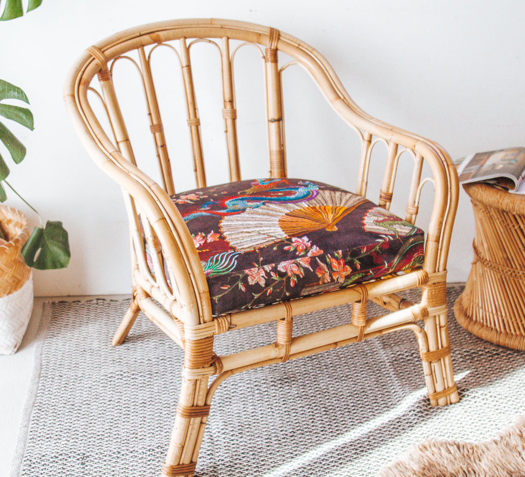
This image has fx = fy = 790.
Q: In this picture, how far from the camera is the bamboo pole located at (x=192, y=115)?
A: 1.81 m
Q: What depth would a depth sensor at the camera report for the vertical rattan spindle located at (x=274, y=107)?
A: 1.84 m
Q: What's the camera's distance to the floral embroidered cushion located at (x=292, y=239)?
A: 1.50 m
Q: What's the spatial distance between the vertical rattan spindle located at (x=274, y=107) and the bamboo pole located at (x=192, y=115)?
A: 0.19 m
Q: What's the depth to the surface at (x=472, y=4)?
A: 1.95 m
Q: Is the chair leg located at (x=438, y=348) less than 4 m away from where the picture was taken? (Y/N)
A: Y
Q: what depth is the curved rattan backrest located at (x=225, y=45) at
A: 1.78 m
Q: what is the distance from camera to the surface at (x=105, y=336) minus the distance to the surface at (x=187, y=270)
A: 0.60 m
